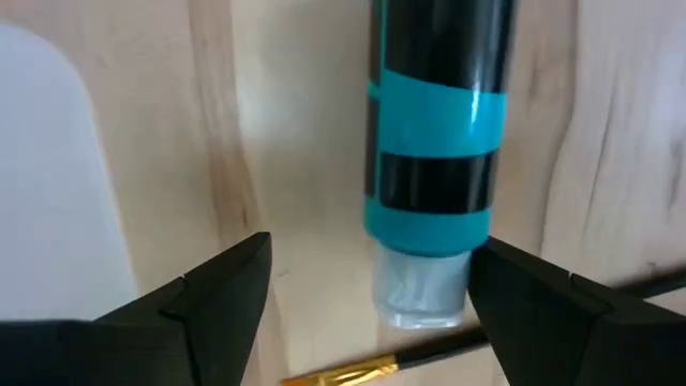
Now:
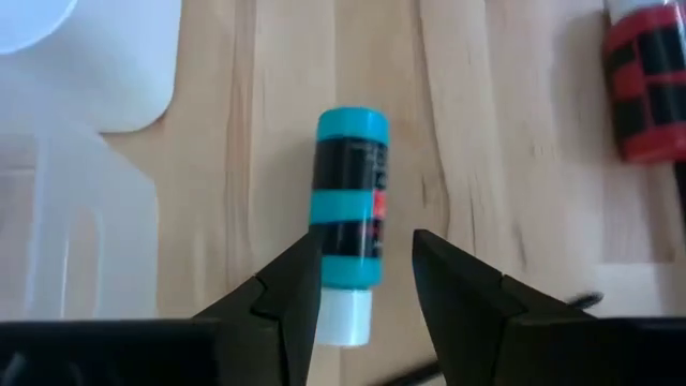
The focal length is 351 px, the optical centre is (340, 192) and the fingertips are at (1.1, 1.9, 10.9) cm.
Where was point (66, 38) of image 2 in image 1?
out of view
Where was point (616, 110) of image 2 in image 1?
out of view
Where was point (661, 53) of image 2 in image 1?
out of view
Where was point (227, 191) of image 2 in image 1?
[197, 68]
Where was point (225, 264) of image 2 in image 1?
[210, 166]
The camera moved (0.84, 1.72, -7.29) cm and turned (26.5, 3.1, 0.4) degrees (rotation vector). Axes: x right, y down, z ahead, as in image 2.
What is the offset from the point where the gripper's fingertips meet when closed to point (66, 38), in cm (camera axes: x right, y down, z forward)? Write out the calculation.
In image 1: out of view, so can't triangulate
Depth by eye ≈ 10.4 cm
Right of the camera ≈ -8.2 cm
Down from the camera ≈ -4.7 cm
Offset = (right, down, depth) − fingertips = (-8.2, -4.7, 10.4) − (1.1, 1.9, 10.9) = (-9.3, -6.6, -0.5) cm
Is that point where the fingertips would close? no
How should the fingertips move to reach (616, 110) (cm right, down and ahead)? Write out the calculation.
In image 1: out of view, so can't triangulate
Depth by eye ≈ 19.0 cm
Right of the camera ≈ 15.2 cm
Down from the camera ≈ -4.5 cm
Offset = (right, down, depth) − fingertips = (15.2, -4.5, 19.0) − (1.1, 1.9, 10.9) = (14.1, -6.4, 8.1) cm
Is that point where the fingertips would close? no
